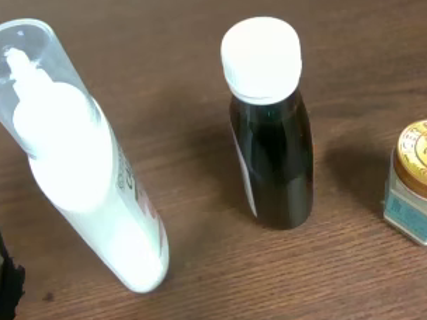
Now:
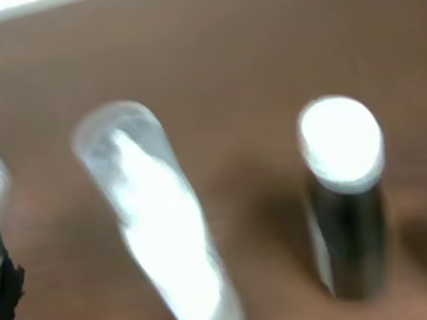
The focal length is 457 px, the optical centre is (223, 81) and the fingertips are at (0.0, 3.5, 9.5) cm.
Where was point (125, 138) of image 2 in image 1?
[20, 57]
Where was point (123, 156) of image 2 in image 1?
[15, 76]
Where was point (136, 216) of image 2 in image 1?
[37, 144]
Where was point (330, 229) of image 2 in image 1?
[254, 155]
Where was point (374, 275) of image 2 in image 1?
[300, 201]
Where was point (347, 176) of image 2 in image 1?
[272, 98]
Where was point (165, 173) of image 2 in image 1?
[67, 96]
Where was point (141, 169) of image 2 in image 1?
[38, 90]
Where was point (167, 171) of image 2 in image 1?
[70, 95]
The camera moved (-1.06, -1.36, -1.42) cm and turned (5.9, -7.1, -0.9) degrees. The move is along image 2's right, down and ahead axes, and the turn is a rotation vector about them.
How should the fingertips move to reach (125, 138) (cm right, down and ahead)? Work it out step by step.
Same point in image 1: (20, 57)
Lens distortion: small
With the camera's turn undone = (20, 57) rotated by (-5.9, 7.1, 0.9) degrees = (85, 102)
Parallax in x = 85 - 125 = -40 px
Pixels from centre = 85 - 223 = -138 px
Depth = (focal length · move right - pixels from centre · move ahead) / parallax = (457 · (-1.06) - (-138) · (-1.42)) / (-40) = (-484.42 - 195.96) / (-40) = -680.38 / (-40) = 17.0 cm
Right of the camera = (x - centre x) · depth / focal length = (125 - 223) · 17.0 / 457 = -3.6 cm
Down from the camera = (y - centre y) · depth / focal length = (138 - 81) · 17.0 / 457 = 2.1 cm
From the fingertips = (right, down, depth) - fingertips = (-3.6, 2.1, 17.0) - (0.0, 3.5, 9.5) = (-3.6, -1.4, 7.5) cm
Would closing now pinch that exact spot? no
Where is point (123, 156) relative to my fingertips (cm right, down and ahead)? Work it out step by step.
Same point in image 1: (15, 76)
Lens distortion: small
With the camera's turn undone = (15, 76) rotated by (-5.9, 7.1, 0.9) degrees = (79, 120)
Parallax in x = 79 - 123 = -44 px
Pixels from centre = 79 - 223 = -144 px
Depth = (focal length · move right - pixels from centre · move ahead) / parallax = (457 · (-1.06) - (-144) · (-1.42)) / (-44) = (-484.42 - 204.48) / (-44) = -688.9 / (-44) = 15.7 cm
Right of the camera = (x - centre x) · depth / focal length = (123 - 223) · 15.7 / 457 = -3.4 cm
Down from the camera = (y - centre y) · depth / focal length = (156 - 81) · 15.7 / 457 = 2.6 cm
From the fingertips = (right, down, depth) - fingertips = (-3.4, 2.6, 15.7) - (0.0, 3.5, 9.5) = (-3.4, -0.9, 6.2) cm
Would closing now pinch that exact spot? no
